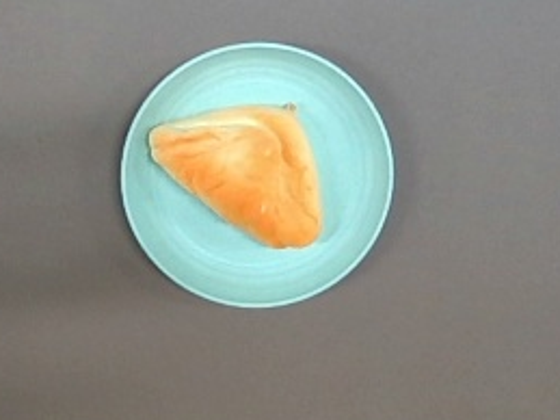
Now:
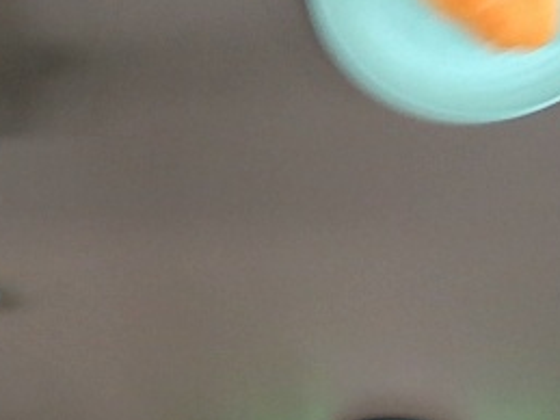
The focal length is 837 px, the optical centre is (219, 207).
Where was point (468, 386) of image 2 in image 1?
out of view
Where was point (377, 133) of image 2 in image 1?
[188, 324]
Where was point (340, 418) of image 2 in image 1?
out of view
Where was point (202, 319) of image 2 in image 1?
out of view
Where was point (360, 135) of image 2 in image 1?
[173, 327]
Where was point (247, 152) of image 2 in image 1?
[77, 349]
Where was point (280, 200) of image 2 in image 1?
[108, 392]
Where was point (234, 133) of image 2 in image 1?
[65, 332]
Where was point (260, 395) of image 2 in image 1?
out of view
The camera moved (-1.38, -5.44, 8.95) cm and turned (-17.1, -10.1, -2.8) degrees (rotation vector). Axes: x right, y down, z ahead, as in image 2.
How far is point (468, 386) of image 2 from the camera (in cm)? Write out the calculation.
In image 1: out of view, so can't triangulate
Depth by eye ≈ 67.2 cm
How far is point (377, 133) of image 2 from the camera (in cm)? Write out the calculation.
In image 1: (188, 324)
Lens distortion: small
With the camera's turn undone = (188, 324) rotated by (17.1, 10.1, 2.8) degrees = (338, 74)
Parallax in y = 74 - 133 = -59 px
Pixels from centre = 74 - 207 = -133 px
Depth = (focal length * move down - pixels from centre * move ahead) / parallax = (837 * (-5.44) - (-133) * 8.95) / (-59) = (-4553.28 - (-1190.35)) / (-59) = -3362.93 / (-59) = 57.0 cm
